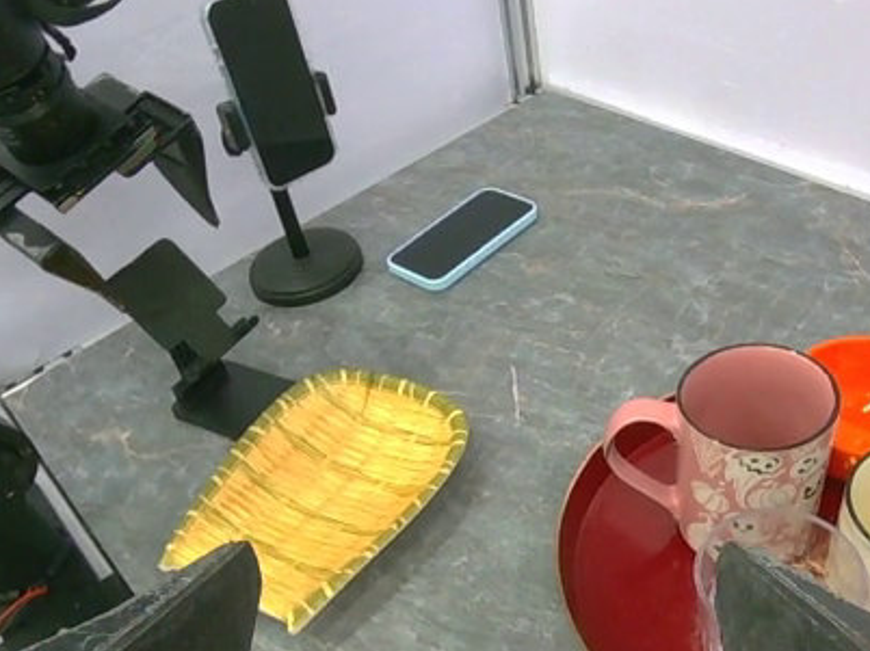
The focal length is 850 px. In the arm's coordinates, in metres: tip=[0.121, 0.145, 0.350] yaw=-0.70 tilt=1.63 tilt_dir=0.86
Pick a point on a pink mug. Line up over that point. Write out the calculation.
Pink mug: pixel (752, 412)
Going straight down, the gripper lands: below the picture
Error right in the picture ~ 0.115 m
Error up in the picture ~ 0.252 m
Picture right, in the arm's axes = (cos(yaw), sin(yaw)) = (cos(-0.70), sin(-0.70)) = (0.765, -0.644)
Picture up, in the arm's axes = (-sin(yaw), cos(yaw)) = (0.644, 0.765)
Move = error right * picture right + error up * picture up = 0.115 * (0.765, -0.644) + 0.252 * (0.644, 0.765) = (0.250, 0.119) m
Target = tip + move = (0.121, 0.145) + (0.250, 0.119) = (0.371, 0.264) m
Length of the move = sqrt(0.250**2 + 0.119**2) = 0.277 m
Lined up before moving (within 0.02 m)? 0.277 >= 0.02, so no
